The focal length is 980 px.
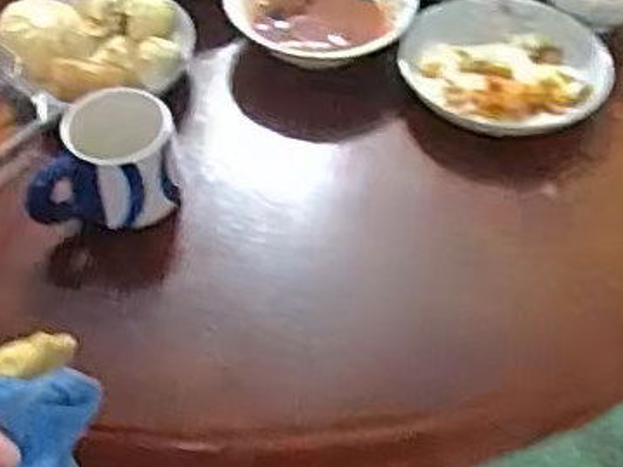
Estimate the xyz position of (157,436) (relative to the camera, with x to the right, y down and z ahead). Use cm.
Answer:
(-11.1, 14.6, 69.2)

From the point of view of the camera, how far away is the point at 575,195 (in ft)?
2.771

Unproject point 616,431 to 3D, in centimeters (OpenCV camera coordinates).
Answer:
(47.6, 31.1, 157.5)

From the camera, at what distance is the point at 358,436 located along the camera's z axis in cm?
70.1

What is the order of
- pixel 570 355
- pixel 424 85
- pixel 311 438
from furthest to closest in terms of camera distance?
pixel 424 85 → pixel 570 355 → pixel 311 438

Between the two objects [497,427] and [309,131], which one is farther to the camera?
[309,131]

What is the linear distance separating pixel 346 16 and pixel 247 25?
101mm

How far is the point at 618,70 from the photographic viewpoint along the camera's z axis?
935mm

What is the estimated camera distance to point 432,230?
857 mm

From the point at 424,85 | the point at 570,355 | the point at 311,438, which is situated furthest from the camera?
the point at 424,85

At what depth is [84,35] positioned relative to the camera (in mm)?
878

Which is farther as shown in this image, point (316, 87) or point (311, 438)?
point (316, 87)

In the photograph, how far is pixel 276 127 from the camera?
900 millimetres

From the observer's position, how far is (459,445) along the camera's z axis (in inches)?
28.12

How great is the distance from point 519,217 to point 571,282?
0.227 feet

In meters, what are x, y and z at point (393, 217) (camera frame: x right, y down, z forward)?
(0.070, -0.013, 0.865)

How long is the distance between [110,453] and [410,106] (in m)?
0.404

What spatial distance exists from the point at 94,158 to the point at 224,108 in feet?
0.656

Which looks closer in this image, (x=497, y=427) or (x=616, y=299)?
(x=497, y=427)

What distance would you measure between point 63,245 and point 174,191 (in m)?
0.133

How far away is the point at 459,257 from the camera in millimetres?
843

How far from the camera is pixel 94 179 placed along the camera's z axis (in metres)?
0.744

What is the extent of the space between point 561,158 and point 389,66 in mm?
170
